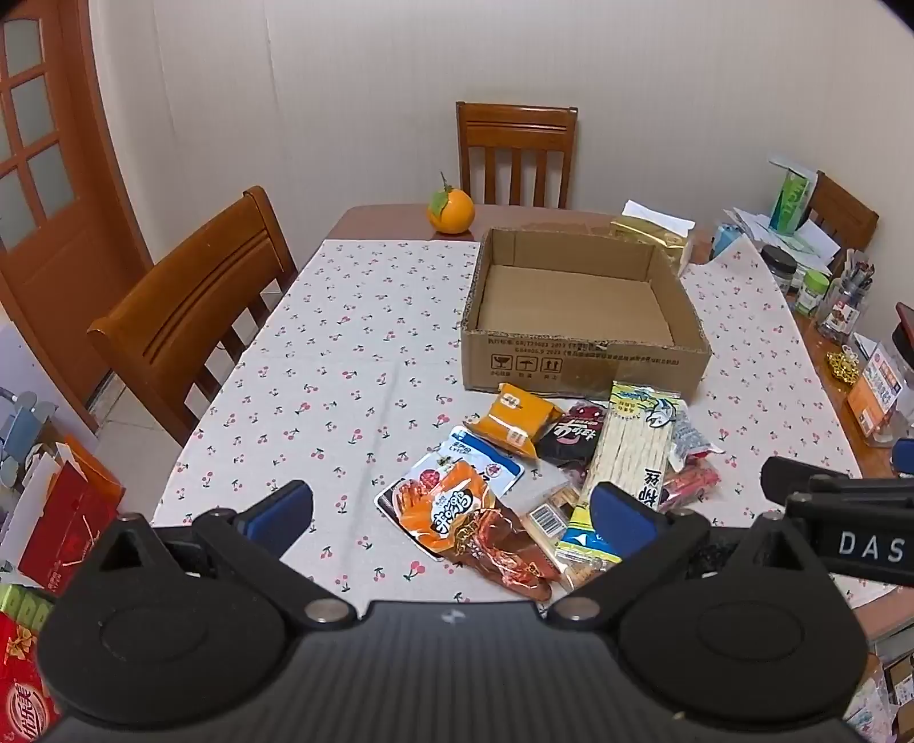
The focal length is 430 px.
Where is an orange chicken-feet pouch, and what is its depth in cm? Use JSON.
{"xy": [457, 508], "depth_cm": 33.6}
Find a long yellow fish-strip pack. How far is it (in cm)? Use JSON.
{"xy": [630, 451], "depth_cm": 33.4}
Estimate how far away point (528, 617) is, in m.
0.057
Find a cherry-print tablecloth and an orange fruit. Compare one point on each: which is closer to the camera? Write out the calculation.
Cherry-print tablecloth: at (354, 354), depth ≈ 49.0 cm
Orange fruit: at (451, 211), depth ≈ 66.3 cm
Compare the depths: 49.0 < 66.3
Closer to the camera: cherry-print tablecloth
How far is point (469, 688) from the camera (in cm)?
4.3
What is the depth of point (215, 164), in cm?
135.9
